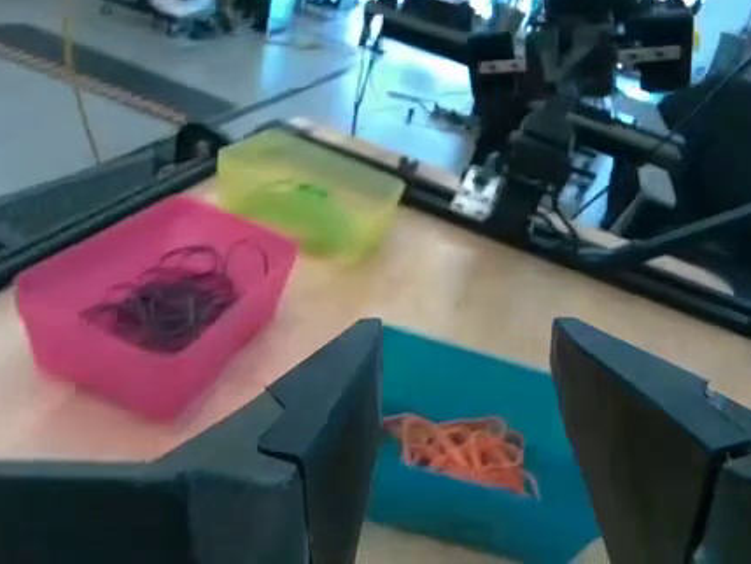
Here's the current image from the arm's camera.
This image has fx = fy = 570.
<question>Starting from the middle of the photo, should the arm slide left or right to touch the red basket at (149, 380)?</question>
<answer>Left.</answer>
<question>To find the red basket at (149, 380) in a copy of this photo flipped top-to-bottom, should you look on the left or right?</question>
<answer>Left.</answer>
